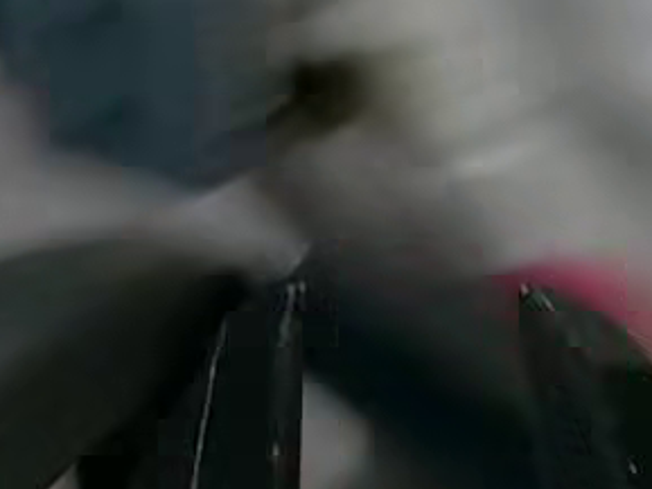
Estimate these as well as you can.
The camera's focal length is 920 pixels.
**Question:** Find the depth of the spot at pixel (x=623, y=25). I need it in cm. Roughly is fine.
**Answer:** 21 centimetres.

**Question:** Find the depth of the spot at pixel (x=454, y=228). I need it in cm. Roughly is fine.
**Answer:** 23 centimetres.

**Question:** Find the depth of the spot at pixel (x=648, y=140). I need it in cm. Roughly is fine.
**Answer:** 20 centimetres.

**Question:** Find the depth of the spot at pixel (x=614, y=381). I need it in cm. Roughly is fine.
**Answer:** 9 centimetres.

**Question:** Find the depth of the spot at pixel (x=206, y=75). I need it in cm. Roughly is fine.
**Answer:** 17 centimetres.

